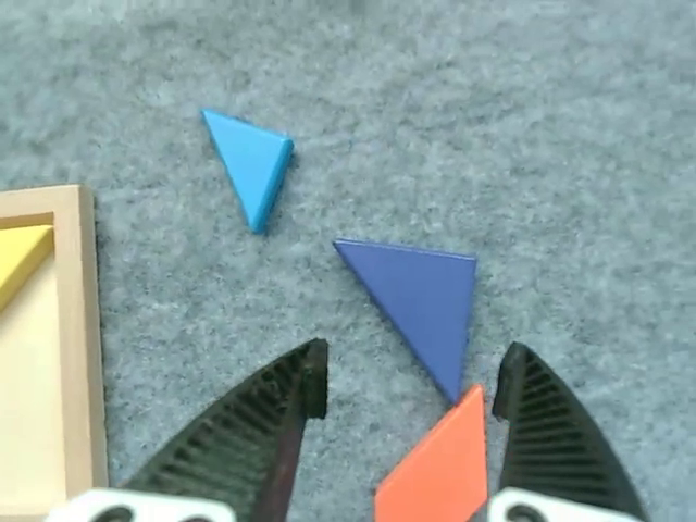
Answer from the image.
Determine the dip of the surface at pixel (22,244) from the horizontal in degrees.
2
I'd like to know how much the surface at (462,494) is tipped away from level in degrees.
1
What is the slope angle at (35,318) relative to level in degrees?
2
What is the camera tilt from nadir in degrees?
9
